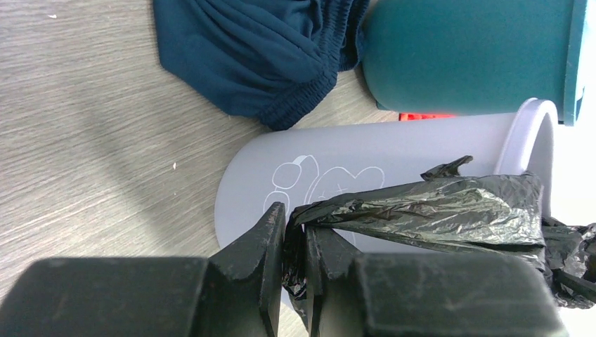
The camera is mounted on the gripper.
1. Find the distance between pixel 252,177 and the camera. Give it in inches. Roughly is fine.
12
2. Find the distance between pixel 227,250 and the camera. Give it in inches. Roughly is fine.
3
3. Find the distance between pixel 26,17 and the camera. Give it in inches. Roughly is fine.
8
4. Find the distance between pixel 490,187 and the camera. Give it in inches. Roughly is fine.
5
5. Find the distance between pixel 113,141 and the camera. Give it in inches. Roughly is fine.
10
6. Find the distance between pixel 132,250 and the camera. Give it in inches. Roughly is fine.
11
